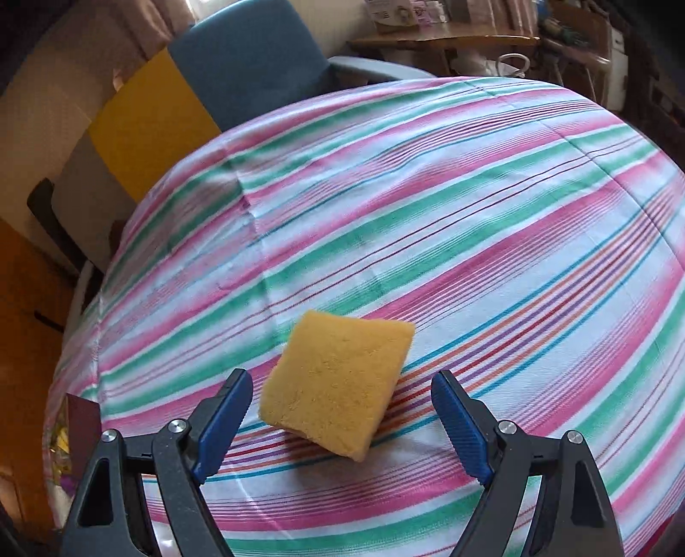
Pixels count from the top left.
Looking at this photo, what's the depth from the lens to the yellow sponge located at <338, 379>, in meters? About 0.108 meters from the camera.
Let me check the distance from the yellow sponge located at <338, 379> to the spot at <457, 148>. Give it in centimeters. Roughly 21.4 centimeters in a straight line.
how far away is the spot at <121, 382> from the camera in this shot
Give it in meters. Estimated at 0.213 meters.
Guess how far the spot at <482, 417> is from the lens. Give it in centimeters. The spot at <482, 417> sits about 7.4 centimeters away.
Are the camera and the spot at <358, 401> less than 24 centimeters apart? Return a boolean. True
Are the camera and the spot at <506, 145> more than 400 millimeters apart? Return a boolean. False
